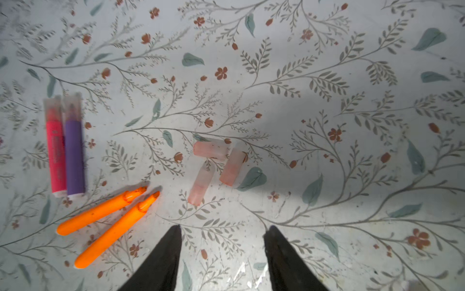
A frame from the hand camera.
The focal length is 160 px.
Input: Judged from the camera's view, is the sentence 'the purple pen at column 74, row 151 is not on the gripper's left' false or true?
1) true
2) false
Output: 2
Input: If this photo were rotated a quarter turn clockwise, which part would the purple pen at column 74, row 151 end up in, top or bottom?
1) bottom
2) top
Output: 2
